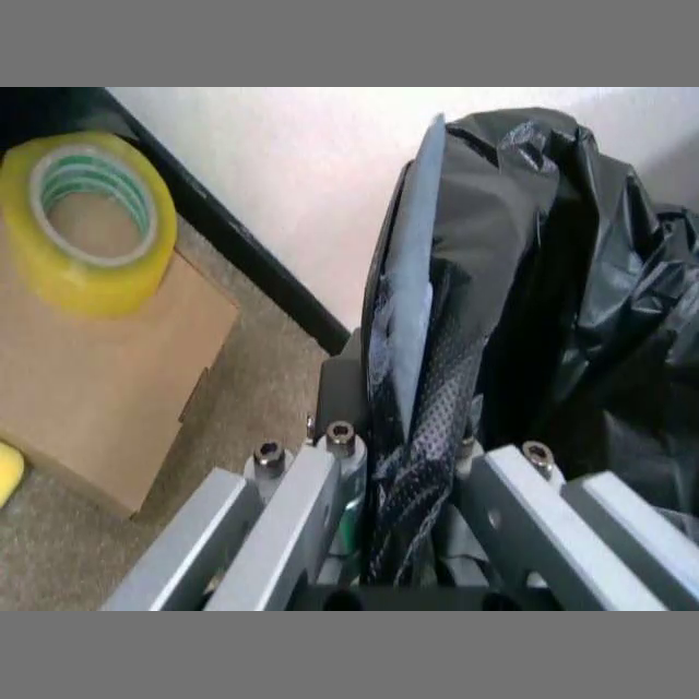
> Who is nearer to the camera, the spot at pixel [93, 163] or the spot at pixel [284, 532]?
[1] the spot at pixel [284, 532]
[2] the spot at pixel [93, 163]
[1]
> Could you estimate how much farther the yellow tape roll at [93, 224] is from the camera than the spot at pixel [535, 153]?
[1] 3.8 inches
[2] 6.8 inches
[2]
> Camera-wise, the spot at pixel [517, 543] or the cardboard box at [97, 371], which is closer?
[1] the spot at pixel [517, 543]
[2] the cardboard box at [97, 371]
[1]
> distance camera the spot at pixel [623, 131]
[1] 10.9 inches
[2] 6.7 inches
[1]
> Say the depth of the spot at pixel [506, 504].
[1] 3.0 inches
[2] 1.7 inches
[1]
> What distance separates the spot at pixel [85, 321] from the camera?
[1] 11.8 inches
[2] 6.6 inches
[1]
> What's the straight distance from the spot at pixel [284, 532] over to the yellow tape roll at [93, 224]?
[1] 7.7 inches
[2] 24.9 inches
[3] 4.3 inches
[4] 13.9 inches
[4]
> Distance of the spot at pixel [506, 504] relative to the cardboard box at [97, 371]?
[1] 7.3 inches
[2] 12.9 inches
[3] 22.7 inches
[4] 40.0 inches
[2]
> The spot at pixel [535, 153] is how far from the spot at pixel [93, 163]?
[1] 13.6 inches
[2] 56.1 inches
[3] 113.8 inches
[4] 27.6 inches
[1]
